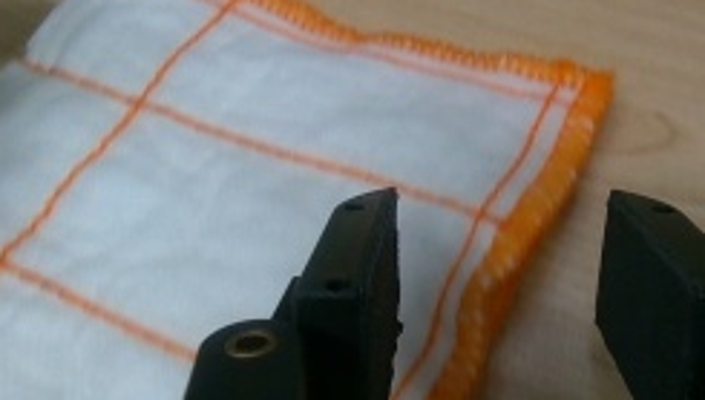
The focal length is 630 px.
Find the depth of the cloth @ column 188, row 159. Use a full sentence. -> The cloth @ column 188, row 159 lies at roughly 14.6 centimetres from the camera.
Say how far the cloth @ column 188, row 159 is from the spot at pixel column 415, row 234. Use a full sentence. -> The actual distance between the cloth @ column 188, row 159 and the spot at pixel column 415, row 234 is close to 5.5 centimetres.
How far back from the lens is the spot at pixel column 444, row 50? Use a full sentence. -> From the viewpoint of this photo, the spot at pixel column 444, row 50 is 15.2 centimetres away.
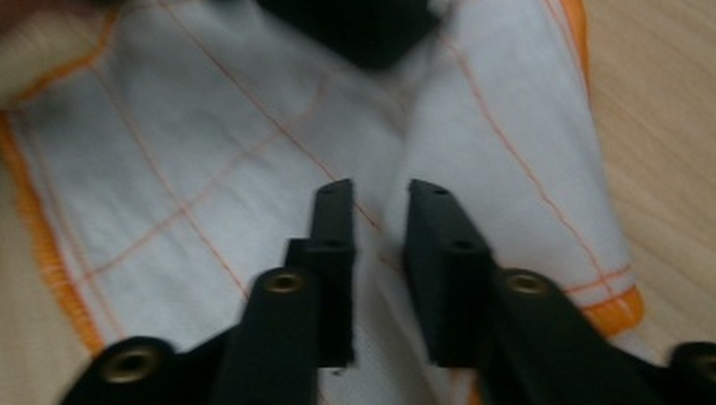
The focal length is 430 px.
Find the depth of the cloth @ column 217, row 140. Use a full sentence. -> The cloth @ column 217, row 140 lies at roughly 15.4 centimetres from the camera.
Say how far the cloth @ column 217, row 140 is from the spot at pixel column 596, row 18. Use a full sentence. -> The actual distance between the cloth @ column 217, row 140 and the spot at pixel column 596, row 18 is close to 15.1 centimetres.
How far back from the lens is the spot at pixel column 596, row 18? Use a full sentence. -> From the viewpoint of this photo, the spot at pixel column 596, row 18 is 16.7 centimetres away.
